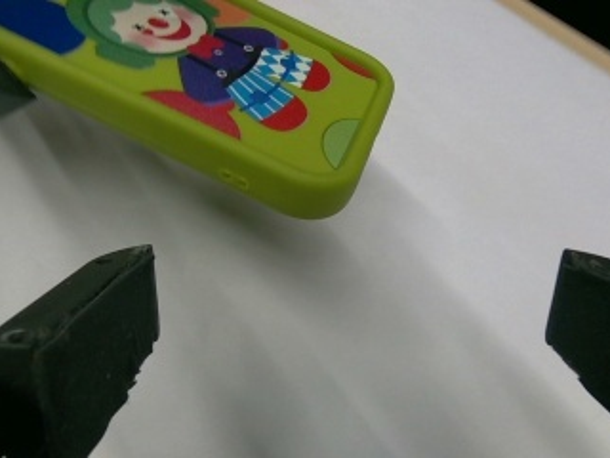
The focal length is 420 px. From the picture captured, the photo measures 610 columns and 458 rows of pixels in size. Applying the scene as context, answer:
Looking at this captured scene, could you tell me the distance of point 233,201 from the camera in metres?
0.180

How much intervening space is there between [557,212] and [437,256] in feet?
0.257

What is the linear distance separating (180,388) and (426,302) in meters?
0.097

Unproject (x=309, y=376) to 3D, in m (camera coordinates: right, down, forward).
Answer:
(0.002, 0.051, 0.142)

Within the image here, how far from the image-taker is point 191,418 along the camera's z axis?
0.426ft

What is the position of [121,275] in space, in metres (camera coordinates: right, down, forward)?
(-0.032, 0.008, 0.072)

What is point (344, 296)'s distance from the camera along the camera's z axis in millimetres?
162

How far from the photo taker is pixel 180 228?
0.169 m

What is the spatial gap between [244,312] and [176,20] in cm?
10.1

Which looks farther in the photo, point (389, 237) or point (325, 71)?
point (389, 237)

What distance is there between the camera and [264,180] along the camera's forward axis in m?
0.109

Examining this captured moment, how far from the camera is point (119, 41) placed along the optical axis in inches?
4.75

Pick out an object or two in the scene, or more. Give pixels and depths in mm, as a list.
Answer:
- green case (193,65): 123 mm

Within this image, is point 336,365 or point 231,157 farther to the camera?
point 336,365

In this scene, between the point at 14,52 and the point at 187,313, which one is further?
the point at 187,313

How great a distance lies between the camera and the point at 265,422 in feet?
0.434

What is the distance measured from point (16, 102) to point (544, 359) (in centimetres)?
19.7

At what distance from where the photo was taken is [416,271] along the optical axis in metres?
0.174
